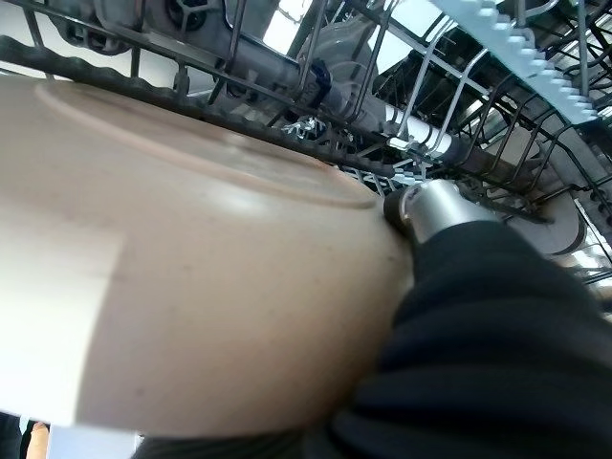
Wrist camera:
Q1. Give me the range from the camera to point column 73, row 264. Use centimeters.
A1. approximately 5.9cm

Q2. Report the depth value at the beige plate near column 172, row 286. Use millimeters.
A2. approximately 64mm

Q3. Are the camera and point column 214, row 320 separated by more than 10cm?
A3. no

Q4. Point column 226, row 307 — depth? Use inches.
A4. approximately 2.6in

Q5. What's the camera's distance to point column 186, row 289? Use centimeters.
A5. approximately 6.5cm

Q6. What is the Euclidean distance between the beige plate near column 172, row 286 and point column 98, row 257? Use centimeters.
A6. approximately 1.6cm

